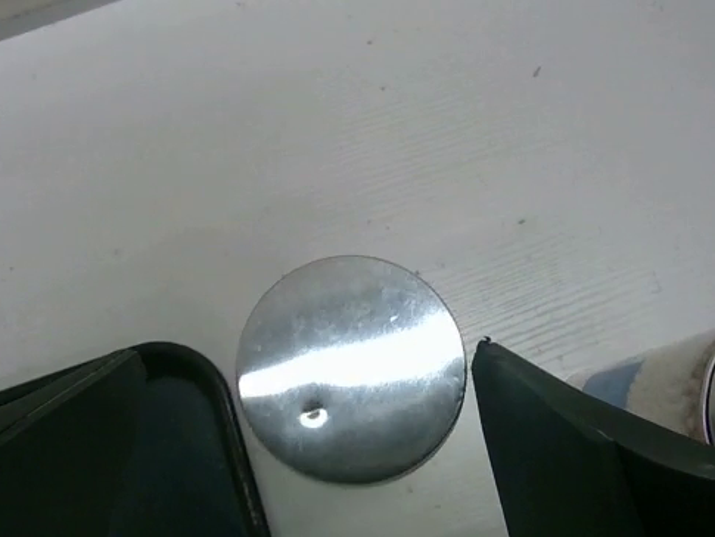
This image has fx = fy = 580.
(1) The spot at (563,238): less than 20 inches from camera? Reply YES or NO.
Solution: YES.
(2) In this picture, how far from the camera is the spot at (440,87) in inches? No need to be exact. Write numbers in words.
Solution: Thirteen inches.
(3) What depth does the camera see the spot at (619,224) at in inches? No need to be exact. Write numbers in words.
Solution: Twelve inches.
(4) How do the spot at (286,452) and the spot at (618,30) compare, which is closer to the camera?
Solution: The spot at (286,452).
